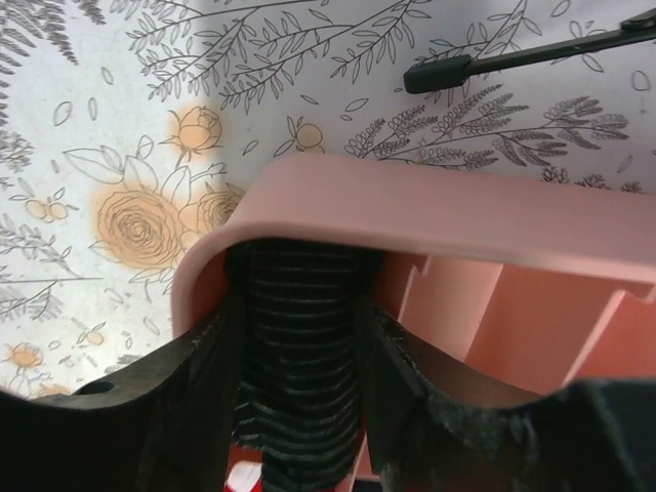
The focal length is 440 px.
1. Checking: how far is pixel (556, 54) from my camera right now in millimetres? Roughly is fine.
138 mm.
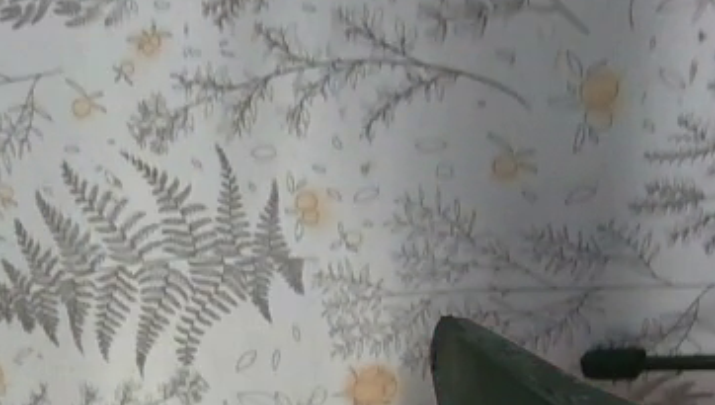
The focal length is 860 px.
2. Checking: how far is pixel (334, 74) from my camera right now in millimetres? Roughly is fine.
346 mm.
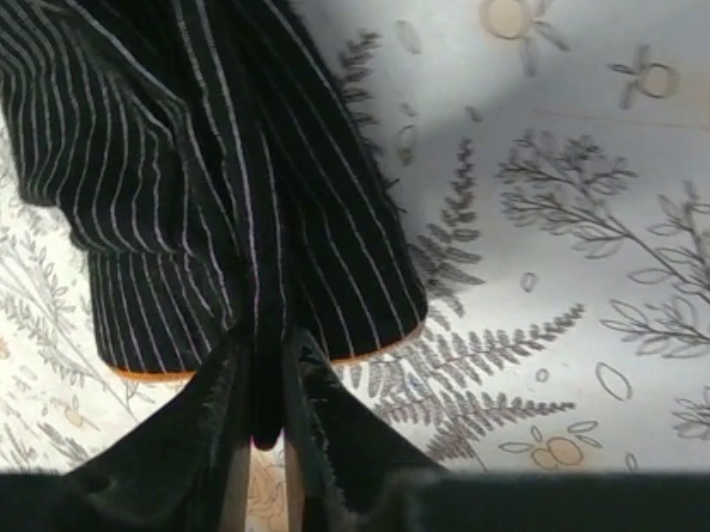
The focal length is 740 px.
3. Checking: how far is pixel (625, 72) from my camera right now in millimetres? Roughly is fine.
131 mm.
